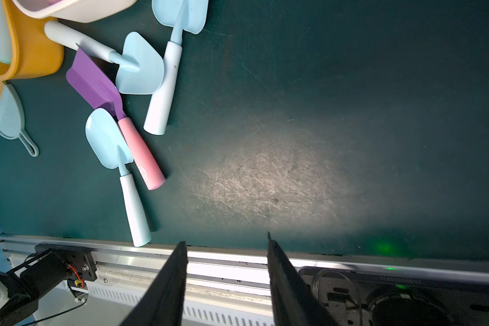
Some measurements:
Which side of centre, right or left, is the only one the pale blue plastic toy shovel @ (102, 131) is absent from?
Right.

Pushing the yellow-orange plastic tub @ (38, 55) rightward: does that bring it nearer the image centre?
Yes.

